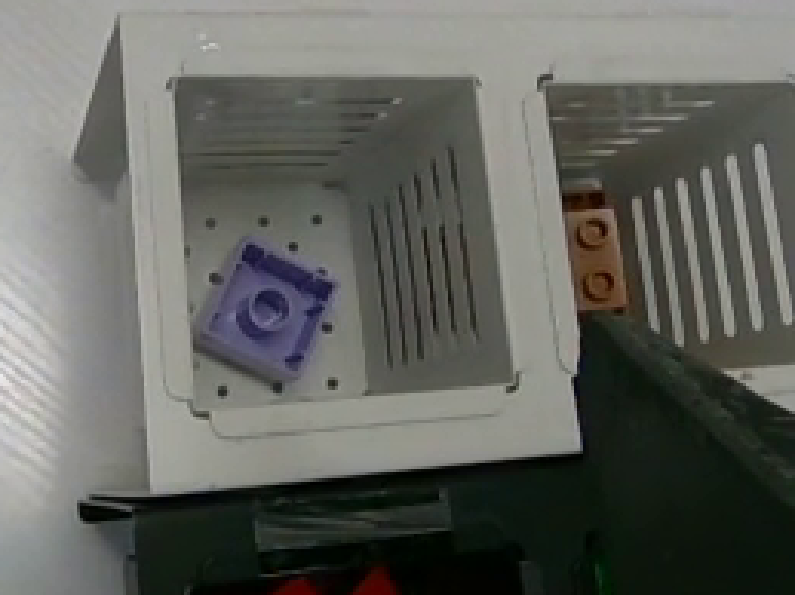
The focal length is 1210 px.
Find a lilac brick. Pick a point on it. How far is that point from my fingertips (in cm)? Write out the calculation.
Where the fingertips would meet: pixel (242, 333), depth ≈ 14.9 cm
Lilac brick: pixel (262, 323), depth ≈ 35.0 cm
Ahead = object depth − fingertip depth = 35.0 − 14.9 = 20.1 cm
Right of the fingertips ≈ -0.2 cm
Down from the fingertips ≈ 2.0 cm
Total distance = √(ahead² + right² + down²) = √(20.1² + (-0.2)² + 2.0²) = 20.2 cm
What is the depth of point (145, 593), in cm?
24.5
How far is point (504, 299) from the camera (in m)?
0.278
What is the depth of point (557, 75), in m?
0.296
